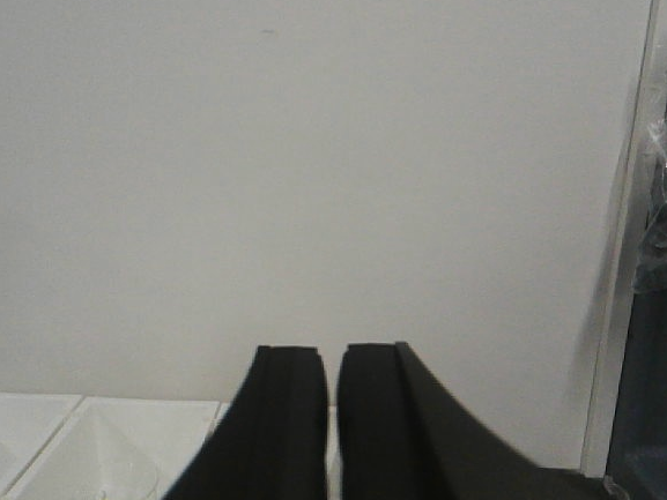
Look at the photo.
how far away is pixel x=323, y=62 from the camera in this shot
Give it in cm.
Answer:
Roughly 61.9 centimetres from the viewpoint.
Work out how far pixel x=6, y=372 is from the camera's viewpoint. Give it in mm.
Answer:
Pixel x=6, y=372 sits about 739 millimetres away.
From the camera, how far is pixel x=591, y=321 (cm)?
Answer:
Close to 68.1 centimetres.
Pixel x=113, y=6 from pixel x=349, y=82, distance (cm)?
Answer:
Looks like 26.7 centimetres.
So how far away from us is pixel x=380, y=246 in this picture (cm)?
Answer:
About 67.1 centimetres from the camera.
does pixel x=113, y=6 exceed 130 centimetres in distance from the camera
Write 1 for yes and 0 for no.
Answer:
0
